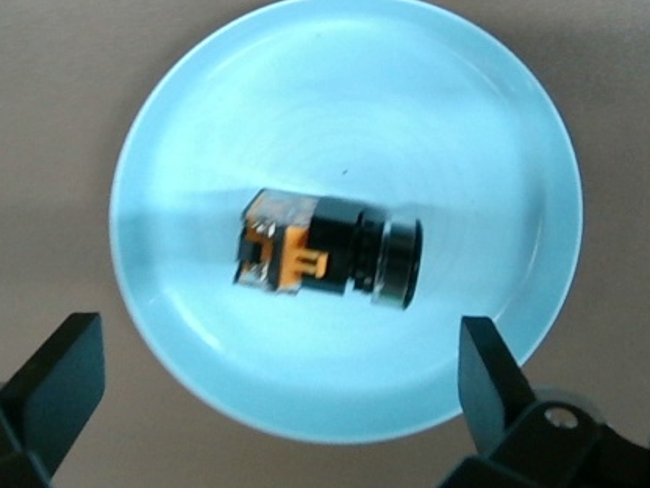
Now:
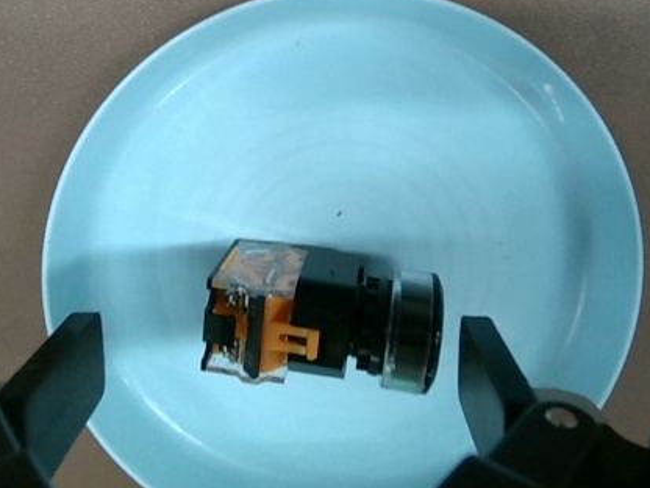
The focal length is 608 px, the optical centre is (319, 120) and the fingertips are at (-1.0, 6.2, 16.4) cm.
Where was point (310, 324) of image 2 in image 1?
[320, 249]
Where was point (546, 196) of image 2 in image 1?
[510, 166]
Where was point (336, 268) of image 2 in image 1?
[341, 211]
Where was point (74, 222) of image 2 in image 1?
[136, 169]
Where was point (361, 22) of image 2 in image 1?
[369, 21]
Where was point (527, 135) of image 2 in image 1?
[497, 116]
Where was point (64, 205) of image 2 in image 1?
[131, 155]
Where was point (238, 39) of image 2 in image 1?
[271, 30]
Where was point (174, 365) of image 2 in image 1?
[209, 285]
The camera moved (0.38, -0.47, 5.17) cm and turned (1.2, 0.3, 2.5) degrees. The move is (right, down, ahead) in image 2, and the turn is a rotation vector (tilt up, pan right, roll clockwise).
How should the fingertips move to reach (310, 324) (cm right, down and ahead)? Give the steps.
Match in image 1: (320, 249)
Lens distortion: small
Without the rotation = (320, 249) rotated by (-1.2, -0.3, -2.5) degrees = (323, 262)
Parallax in y = 262 - 324 = -62 px
Pixels from centre = 262 - 120 = 142 px
Depth = (focal length * move down - pixels from centre * move ahead) / parallax = (608 * (-0.47) - 142 * 5.17) / (-62) = (-285.76 - 734.14) / (-62) = -1019.9 / (-62) = 16.4 cm
Right of the camera = (x - centre x) * depth / focal length = (310 - 319) * 16.4 / 608 = -0.2 cm
Down from the camera = (y - centre y) * depth / focal length = (324 - 120) * 16.4 / 608 = 5.5 cm
Offset = (right, down, depth) - fingertips = (-0.2, 5.5, 16.4) - (-1.0, 6.2, 16.4) = (0.8, -0.7, 0.0) cm
Between the fingers? yes
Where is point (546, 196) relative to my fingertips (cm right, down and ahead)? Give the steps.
Match in image 1: (510, 166)
Lens distortion: small
Without the rotation = (510, 166) rotated by (-1.2, -0.3, -2.5) degrees = (509, 170)
Parallax in x = 509 - 546 = -37 px
Pixels from centre = 509 - 319 = 190 px
Depth = (focal length * move right - pixels from centre * move ahead) / parallax = (608 * 0.38 - 190 * 5.17) / (-37) = (231.04 - 982.3) / (-37) = -751.26 / (-37) = 20.3 cm
Right of the camera = (x - centre x) * depth / focal length = (546 - 319) * 20.3 / 608 = 7.6 cm
Down from the camera = (y - centre y) * depth / focal length = (196 - 120) * 20.3 / 608 = 2.5 cm
Offset = (right, down, depth) - fingertips = (7.6, 2.5, 20.3) - (-1.0, 6.2, 16.4) = (8.6, -3.7, 3.9) cm
Between the fingers? no
